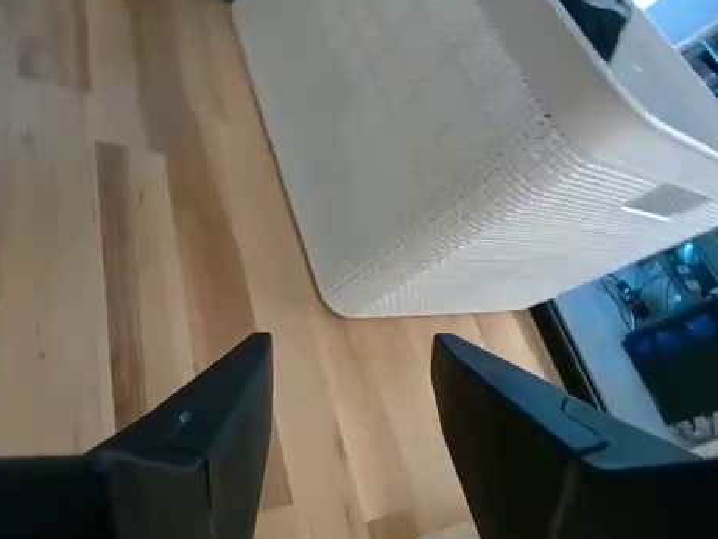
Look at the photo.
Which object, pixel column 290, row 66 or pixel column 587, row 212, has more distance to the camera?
Pixel column 290, row 66

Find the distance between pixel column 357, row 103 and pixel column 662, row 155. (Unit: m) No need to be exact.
0.17 m

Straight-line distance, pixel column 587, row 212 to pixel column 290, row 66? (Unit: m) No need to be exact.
0.24 m

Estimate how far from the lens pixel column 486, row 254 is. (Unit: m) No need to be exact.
0.31 m

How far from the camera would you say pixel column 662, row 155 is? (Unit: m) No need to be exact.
0.24 m

